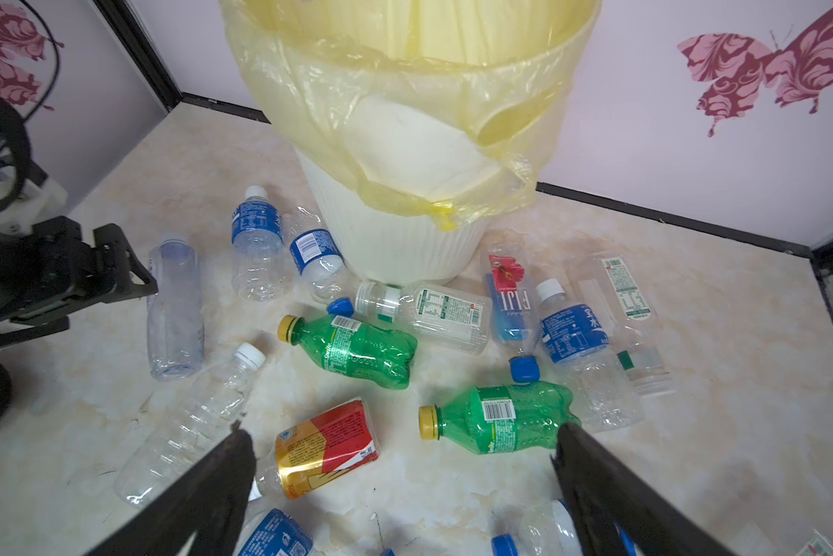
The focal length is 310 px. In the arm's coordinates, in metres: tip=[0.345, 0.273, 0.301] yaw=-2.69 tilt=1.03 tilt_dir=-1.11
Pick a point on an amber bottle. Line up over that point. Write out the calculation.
Amber bottle: at (325, 445)
Spot straight below the gripper: (403, 464)
Offset right in the picture ≈ -0.073 m
Offset up in the picture ≈ 0.014 m
Picture right, in the arm's axes = (cos(yaw), sin(yaw)) = (cos(-2.69), sin(-2.69)) = (-0.900, -0.436)
Picture up, in the arm's axes = (-sin(yaw), cos(yaw)) = (0.436, -0.900)
Move = offset right × picture right + offset up × picture up = -0.073 × (-0.900, -0.436) + 0.014 × (0.436, -0.900) = (0.072, 0.019) m
New position = tip + move = (0.345, 0.273) + (0.072, 0.019) = (0.417, 0.292) m
Distance to move = √(0.072² + 0.019²) = 0.074 m
Lined up before moving (within 0.02 m)? 0.074 ≥ 0.02, so no
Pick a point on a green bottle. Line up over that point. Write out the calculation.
Green bottle: at (501, 416)
Spot straight below the gripper: (403, 464)
Offset right in the picture ≈ 0.097 m
Offset up in the picture ≈ 0.036 m
Picture right, in the arm's axes = (cos(yaw), sin(yaw)) = (cos(-2.69), sin(-2.69)) = (-0.900, -0.436)
Picture up, in the arm's axes = (-sin(yaw), cos(yaw)) = (0.436, -0.900)
Move = offset right × picture right + offset up × picture up = 0.097 × (-0.900, -0.436) + 0.036 × (0.436, -0.900) = (-0.072, -0.075) m
New position = tip + move = (0.345, 0.273) + (-0.072, -0.075) = (0.273, 0.198) m
Distance to move = √((-0.072)² + (-0.075)²) = 0.104 m
Lined up before moving (within 0.02 m)? 0.104 ≥ 0.02, so no
